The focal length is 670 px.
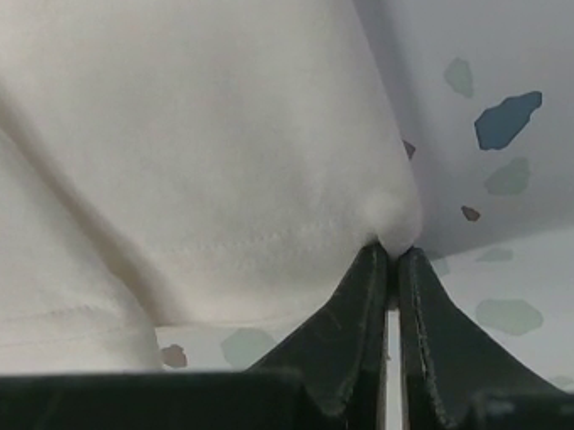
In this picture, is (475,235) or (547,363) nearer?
(475,235)

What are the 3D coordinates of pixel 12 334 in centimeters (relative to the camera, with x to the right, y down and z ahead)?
(-6.3, 2.8, 16.8)

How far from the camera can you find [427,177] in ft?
0.442

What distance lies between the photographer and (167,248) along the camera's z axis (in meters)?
0.151

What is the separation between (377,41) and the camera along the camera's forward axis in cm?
11.4

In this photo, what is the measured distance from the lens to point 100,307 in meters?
0.159

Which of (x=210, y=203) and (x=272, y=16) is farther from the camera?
(x=210, y=203)

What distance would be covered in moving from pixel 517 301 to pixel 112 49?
107mm

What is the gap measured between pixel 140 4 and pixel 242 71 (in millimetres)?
20

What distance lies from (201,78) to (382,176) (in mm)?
40

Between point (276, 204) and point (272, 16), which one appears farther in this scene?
point (276, 204)

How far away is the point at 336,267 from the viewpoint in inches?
5.98

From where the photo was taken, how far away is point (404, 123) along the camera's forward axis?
4.95 inches

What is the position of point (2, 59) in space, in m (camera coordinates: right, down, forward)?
(-0.049, -0.027, 0.124)

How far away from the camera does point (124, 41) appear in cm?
11.9

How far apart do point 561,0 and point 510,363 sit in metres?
0.062

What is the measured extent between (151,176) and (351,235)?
0.043 meters

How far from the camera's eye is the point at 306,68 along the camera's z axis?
0.117 metres

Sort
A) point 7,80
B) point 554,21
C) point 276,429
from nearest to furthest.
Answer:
point 276,429 → point 554,21 → point 7,80

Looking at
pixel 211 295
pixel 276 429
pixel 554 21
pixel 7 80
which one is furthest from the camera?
pixel 211 295

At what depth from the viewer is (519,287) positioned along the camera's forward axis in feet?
0.509

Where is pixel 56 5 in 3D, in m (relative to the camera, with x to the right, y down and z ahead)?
(-0.038, -0.035, 0.116)

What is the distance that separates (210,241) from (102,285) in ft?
0.087
